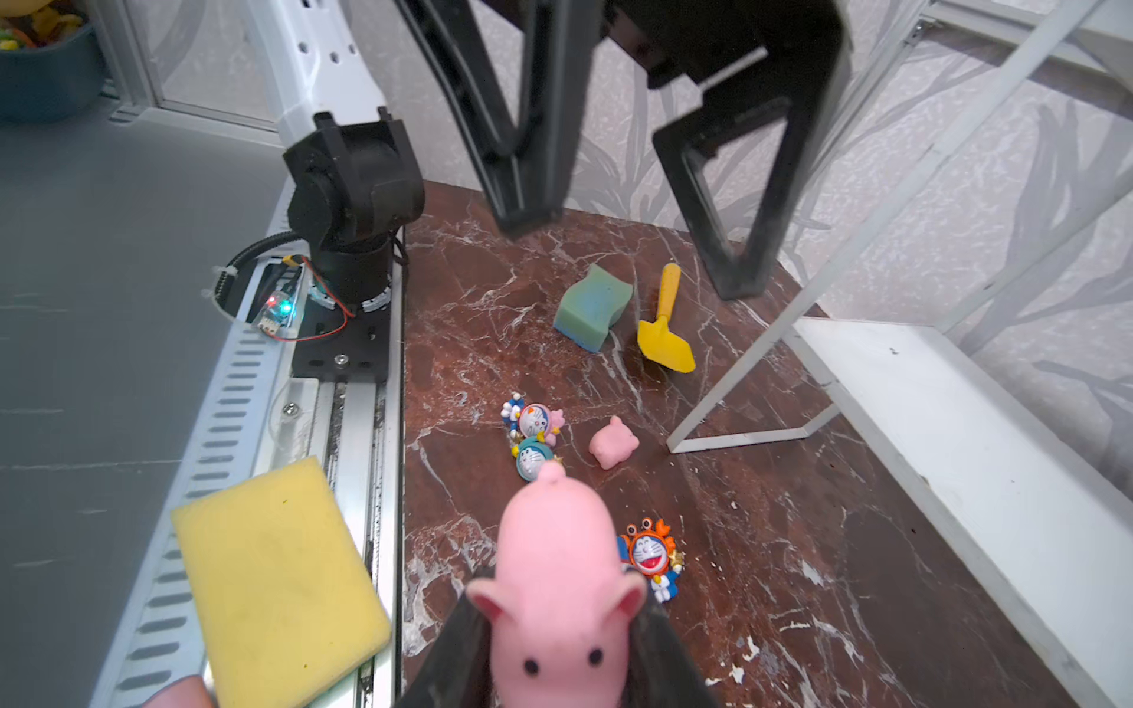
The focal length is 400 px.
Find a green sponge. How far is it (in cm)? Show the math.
Position in the image: (595, 301)
Edges: (566, 290), (615, 321)
Apparent size = √((615 - 566)² + (321 - 290)²) = 58 px
True size ≈ 6.3 cm
Depth = focal length × true size / apparent size = 400 × 6.3 / 58 = 43.4 cm
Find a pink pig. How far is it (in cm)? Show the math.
Position in the image: (560, 603)
Edges: (468, 584), (645, 584)
Apparent size = 645 - 468 = 177 px
True size ≈ 3.4 cm
Depth = focal length × true size / apparent size = 400 × 3.4 / 177 = 7.7 cm
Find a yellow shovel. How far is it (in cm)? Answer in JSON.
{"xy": [662, 347], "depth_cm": 47.9}
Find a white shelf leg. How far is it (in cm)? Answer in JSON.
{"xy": [1005, 79], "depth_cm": 17.7}
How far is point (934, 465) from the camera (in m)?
0.219
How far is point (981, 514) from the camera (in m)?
0.204
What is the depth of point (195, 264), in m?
0.354
